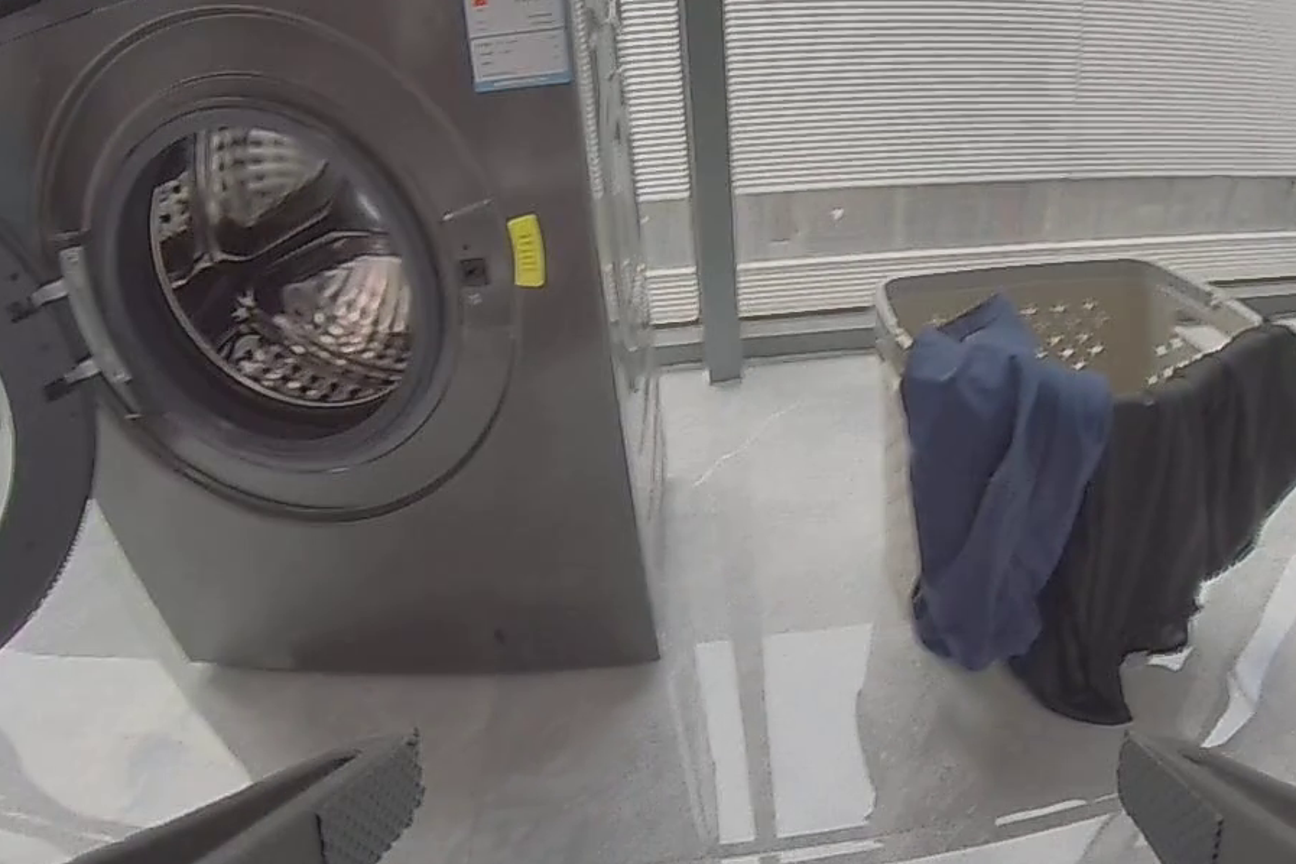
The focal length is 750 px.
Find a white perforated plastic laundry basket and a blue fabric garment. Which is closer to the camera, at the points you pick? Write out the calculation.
White perforated plastic laundry basket: pixel (1129, 322), depth: about 87.1 cm
Blue fabric garment: pixel (1003, 431), depth: about 58.0 cm
Depths: 58.0 < 87.1
Closer: blue fabric garment
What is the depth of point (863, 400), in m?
1.278
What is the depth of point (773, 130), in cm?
132.1
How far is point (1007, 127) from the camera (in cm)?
136.2
